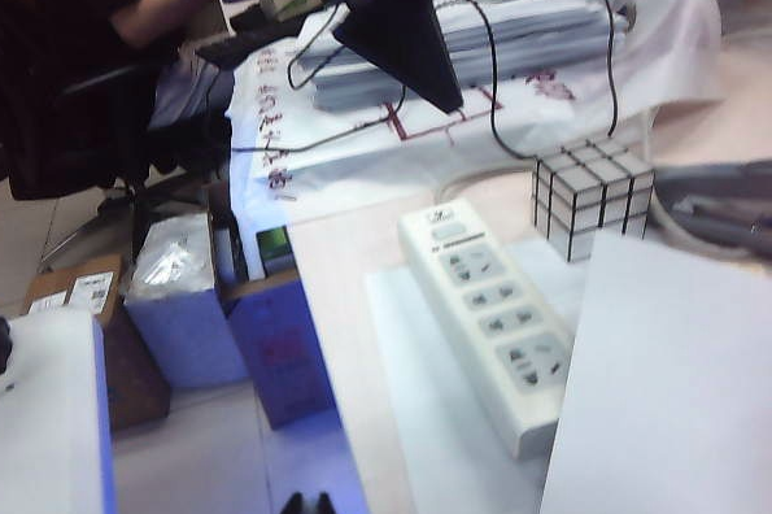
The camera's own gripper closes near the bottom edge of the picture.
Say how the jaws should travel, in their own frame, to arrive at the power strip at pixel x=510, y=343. right 8.4 cm / down 11.9 cm / forward 19.1 cm
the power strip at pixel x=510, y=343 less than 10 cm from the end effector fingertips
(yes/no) no
